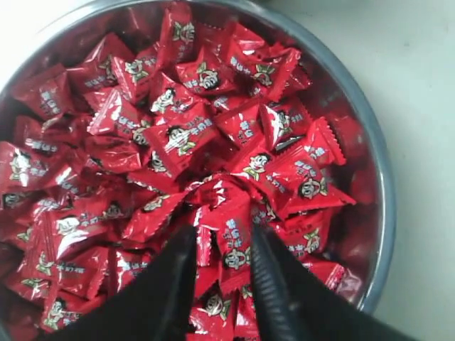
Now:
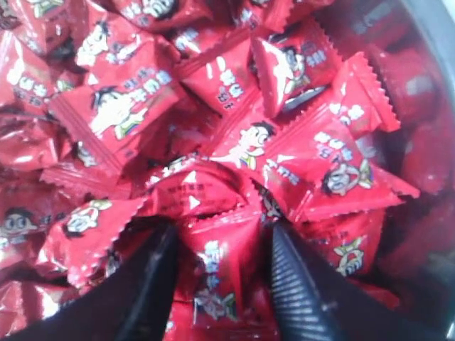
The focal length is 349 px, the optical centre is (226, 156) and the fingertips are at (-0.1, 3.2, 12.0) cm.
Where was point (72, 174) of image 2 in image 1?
[146, 176]
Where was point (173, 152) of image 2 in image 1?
[206, 169]
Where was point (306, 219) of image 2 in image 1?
[288, 213]
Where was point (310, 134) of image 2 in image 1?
[292, 161]
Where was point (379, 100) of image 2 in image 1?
[334, 146]
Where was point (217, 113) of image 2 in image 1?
[236, 146]
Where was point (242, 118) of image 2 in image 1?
[251, 150]
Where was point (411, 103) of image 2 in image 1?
[352, 149]
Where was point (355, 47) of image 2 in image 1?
[320, 113]
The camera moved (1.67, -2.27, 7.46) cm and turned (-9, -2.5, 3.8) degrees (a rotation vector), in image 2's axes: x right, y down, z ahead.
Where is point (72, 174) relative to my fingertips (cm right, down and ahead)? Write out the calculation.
Match in image 1: (146, 176)
Lens distortion: small
Corrected for the turn = (146, 176) rotated by (9, 2.5, -3.8) degrees = (161, 126)
Shift in x = 161 − 72 = 89 px
Pixels from centre = 161 − 226 = -65 px
Depth = (focal length × move right − pixels from centre × move ahead) ÷ shift = (349 × 1.67 − (-65) × 7.46) ÷ 89 = (582.83 − (-484.9)) ÷ 89 = 1067.73 ÷ 89 = 12.0 cm
Right of the camera = (x − centre x) × depth ÷ focal length = (72 − 226) × 12.0 ÷ 349 = -5.3 cm
Down from the camera = (y − centre y) × depth ÷ focal length = (174 − 156) × 12.0 ÷ 349 = 0.6 cm
From the fingertips = (right, down, depth) − fingertips = (-5.3, 0.6, 12.0) − (-0.1, 3.2, 12.0) = (-5.2, -2.6, 0.0) cm
Between the fingers? no
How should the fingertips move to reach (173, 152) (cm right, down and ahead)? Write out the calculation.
Match in image 1: (206, 169)
Lens distortion: small
Corrected for the turn = (206, 169) rotated by (9, 2.5, -3.8) degrees = (220, 115)
Shift in x = 220 − 173 = 47 px
Pixels from centre = 220 − 226 = -6 px
Depth = (focal length × move right − pixels from centre × move ahead) ÷ shift = (349 × 1.67 − (-6) × 7.46) ÷ 47 = (582.83 − (-44.76)) ÷ 47 = 627.59 ÷ 47 = 13.4 cm
Right of the camera = (x − centre x) × depth ÷ focal length = (173 − 226) × 13.4 ÷ 349 = -2.0 cm
Down from the camera = (y − centre y) × depth ÷ focal length = (152 − 156) × 13.4 ÷ 349 = -0.2 cm
From the fingertips = (right, down, depth) − fingertips = (-2.0, -0.2, 13.4) − (-0.1, 3.2, 12.0) = (-1.9, -3.4, 1.4) cm
Between the fingers? no
